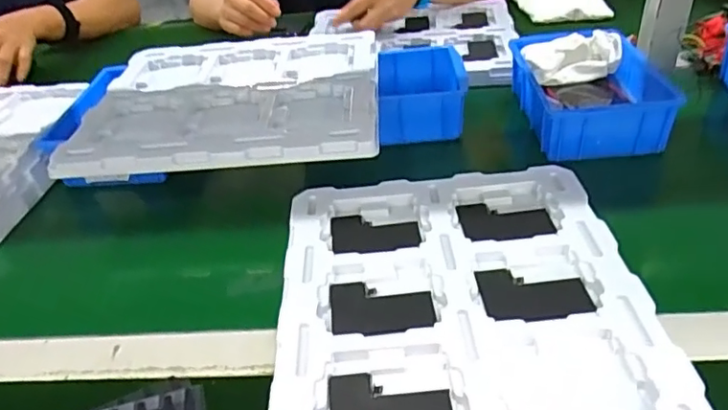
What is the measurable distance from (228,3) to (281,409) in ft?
2.120

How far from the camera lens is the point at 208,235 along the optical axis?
0.712 metres

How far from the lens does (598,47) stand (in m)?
0.674

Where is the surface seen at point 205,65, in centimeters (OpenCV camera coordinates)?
(-19.8, -17.4, 71.2)

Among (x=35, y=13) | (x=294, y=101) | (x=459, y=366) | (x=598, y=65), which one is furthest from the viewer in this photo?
(x=35, y=13)

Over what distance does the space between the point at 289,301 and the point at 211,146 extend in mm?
186

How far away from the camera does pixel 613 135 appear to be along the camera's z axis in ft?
1.876

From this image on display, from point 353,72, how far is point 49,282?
0.404 meters

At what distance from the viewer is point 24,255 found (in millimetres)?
598

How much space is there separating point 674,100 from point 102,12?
3.020ft

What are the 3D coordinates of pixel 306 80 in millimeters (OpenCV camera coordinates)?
(-67, -143, 657)

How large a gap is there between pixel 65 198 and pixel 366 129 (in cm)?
35.3

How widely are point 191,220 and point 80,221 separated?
12.2 centimetres

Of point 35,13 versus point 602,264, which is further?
point 35,13

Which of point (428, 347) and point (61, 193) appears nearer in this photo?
point (428, 347)

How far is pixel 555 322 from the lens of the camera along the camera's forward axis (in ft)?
1.362

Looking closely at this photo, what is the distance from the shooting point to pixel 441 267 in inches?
18.26

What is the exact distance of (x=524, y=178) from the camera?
21.97 inches

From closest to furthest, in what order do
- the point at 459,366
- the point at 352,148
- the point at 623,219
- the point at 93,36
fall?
the point at 459,366, the point at 352,148, the point at 623,219, the point at 93,36

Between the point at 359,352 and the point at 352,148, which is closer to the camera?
the point at 359,352

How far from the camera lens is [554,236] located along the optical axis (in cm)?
48.6

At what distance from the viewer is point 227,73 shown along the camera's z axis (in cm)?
69.9

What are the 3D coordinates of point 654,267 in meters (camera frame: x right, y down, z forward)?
(0.377, 0.081, 0.740)
